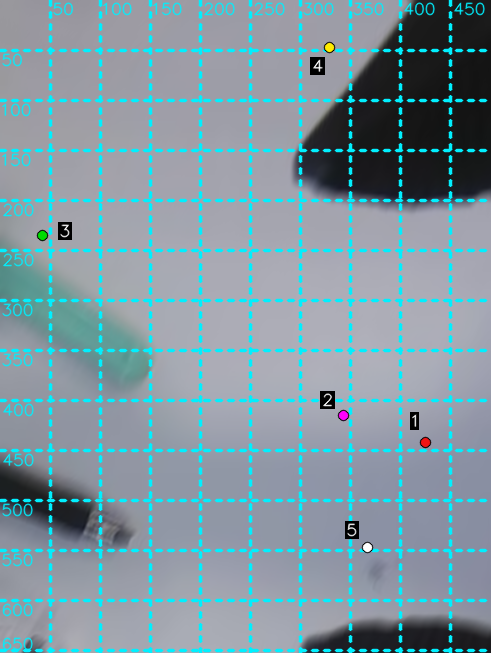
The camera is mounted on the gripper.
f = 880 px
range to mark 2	311 mm
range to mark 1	317 mm
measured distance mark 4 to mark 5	171 mm
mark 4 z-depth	317 mm
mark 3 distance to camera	294 mm
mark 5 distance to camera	311 mm
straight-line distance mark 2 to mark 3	120 mm
